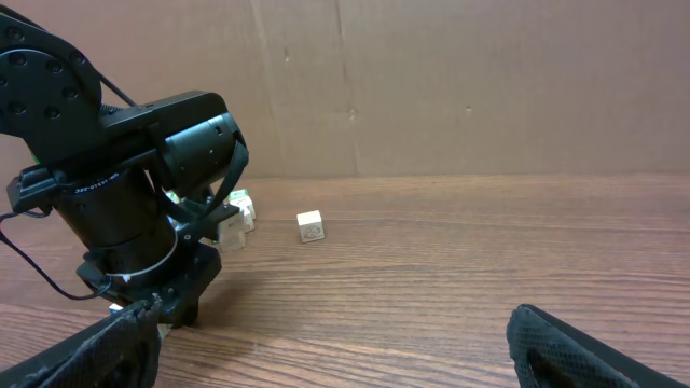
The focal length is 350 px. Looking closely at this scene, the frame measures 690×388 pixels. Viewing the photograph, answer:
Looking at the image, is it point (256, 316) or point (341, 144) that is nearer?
point (256, 316)

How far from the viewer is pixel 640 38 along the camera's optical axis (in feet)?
1.505

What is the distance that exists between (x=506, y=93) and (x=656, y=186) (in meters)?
0.241

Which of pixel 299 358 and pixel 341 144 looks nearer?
pixel 299 358

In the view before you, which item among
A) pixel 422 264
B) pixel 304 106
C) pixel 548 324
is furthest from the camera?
pixel 304 106

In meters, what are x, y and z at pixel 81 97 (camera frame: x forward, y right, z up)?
(0.204, -0.154, 0.056)

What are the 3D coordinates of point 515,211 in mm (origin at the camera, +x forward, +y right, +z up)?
(473, 236, -26)

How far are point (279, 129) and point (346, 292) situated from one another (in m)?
0.381

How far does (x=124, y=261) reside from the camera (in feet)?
0.832

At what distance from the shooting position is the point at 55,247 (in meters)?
0.551

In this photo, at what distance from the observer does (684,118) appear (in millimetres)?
483

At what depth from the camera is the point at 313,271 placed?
41.4 centimetres

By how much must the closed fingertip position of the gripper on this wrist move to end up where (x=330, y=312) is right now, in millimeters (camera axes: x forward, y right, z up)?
(256, -11, -85)

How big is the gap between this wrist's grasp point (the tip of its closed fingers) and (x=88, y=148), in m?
0.206

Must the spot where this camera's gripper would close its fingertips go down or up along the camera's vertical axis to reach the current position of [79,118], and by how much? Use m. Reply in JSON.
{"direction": "up", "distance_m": 0.079}

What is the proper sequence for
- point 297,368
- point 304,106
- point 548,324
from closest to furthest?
point 548,324
point 297,368
point 304,106

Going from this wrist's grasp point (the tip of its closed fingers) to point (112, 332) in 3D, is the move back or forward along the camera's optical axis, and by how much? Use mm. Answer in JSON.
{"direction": "back", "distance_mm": 19}

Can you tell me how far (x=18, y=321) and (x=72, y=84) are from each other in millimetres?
358

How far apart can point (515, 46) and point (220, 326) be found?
0.529 metres

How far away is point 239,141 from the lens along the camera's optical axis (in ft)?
0.913

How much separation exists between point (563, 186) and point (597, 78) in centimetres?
15.9

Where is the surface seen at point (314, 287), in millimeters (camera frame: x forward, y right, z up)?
(387, -30, -105)

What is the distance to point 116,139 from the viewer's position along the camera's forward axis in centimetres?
22.5

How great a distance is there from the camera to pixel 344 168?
658mm

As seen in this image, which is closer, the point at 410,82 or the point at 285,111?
the point at 410,82

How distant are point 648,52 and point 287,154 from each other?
569 millimetres

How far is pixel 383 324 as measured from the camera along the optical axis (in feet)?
1.069
